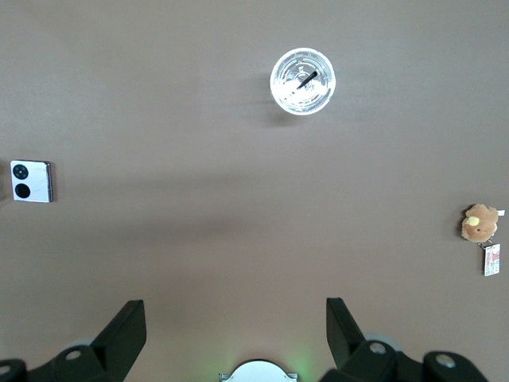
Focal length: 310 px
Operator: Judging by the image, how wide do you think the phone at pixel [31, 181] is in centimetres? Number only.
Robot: 8.0
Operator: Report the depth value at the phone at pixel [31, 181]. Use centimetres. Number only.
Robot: 62.5
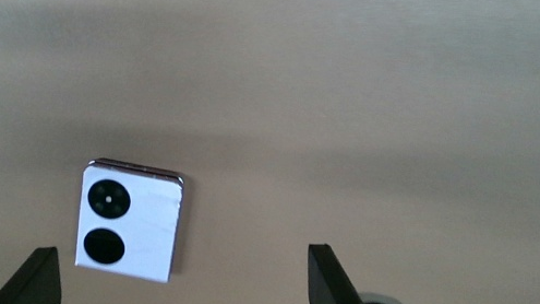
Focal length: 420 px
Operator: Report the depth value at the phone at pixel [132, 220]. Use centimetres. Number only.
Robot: 30.4
